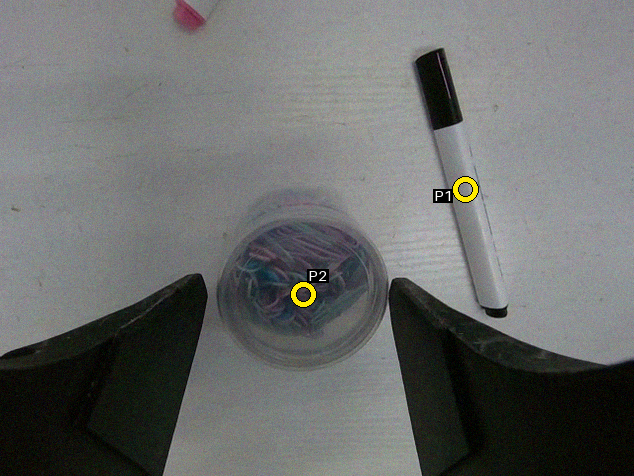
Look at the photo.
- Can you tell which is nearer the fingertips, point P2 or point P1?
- Point P2.
